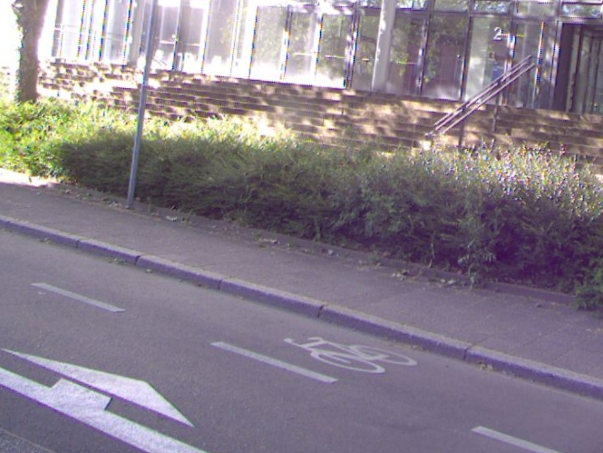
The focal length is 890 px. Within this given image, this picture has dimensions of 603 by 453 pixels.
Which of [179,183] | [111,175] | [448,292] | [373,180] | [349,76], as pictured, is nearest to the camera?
[448,292]

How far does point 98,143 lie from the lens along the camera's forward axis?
12679 mm

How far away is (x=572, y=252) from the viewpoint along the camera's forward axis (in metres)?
8.42

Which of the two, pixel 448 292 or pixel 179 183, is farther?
pixel 179 183

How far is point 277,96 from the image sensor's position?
20.9 metres

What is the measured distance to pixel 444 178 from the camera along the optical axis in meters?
9.91

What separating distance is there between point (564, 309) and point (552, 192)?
128cm

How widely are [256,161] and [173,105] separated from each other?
10677 millimetres

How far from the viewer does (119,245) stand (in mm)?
9478

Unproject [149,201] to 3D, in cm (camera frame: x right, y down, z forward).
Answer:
(-192, -33, 1181)

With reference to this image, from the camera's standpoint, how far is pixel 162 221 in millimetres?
11080

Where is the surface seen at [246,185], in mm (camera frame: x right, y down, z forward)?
(-640, -486, 10899)

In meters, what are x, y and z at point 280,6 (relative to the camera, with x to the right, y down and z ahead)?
(-0.61, -6.46, 27.11)

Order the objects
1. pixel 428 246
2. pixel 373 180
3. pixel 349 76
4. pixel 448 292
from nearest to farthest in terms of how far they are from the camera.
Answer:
pixel 448 292, pixel 428 246, pixel 373 180, pixel 349 76

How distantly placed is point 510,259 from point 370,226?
1.50 m

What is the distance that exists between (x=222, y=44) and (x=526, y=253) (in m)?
32.7

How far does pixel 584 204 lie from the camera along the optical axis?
8.44 meters

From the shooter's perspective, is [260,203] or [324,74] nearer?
[260,203]

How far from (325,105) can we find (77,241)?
37.0 feet

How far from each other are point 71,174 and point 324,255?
457cm

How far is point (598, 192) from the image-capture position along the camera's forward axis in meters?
8.54

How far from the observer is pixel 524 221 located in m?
8.63

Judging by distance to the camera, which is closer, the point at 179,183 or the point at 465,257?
the point at 465,257
